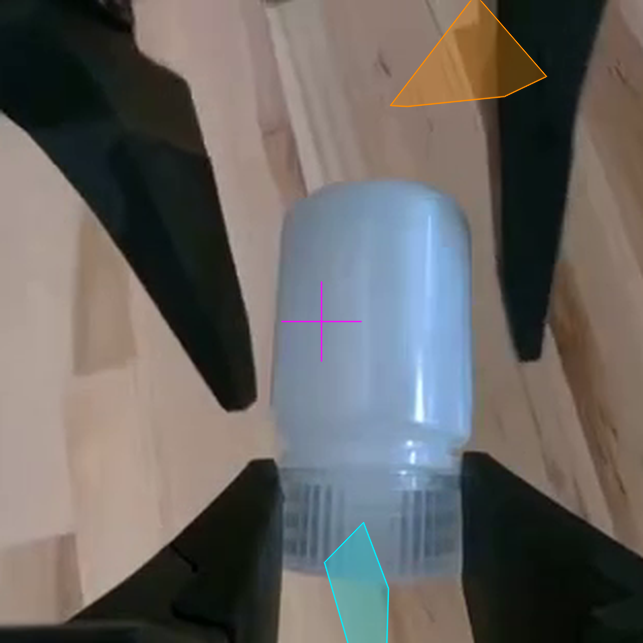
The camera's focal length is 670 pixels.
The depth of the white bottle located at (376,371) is 4.0in.
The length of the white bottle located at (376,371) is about 2.5in.
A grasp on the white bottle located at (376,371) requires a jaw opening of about 1.3in.
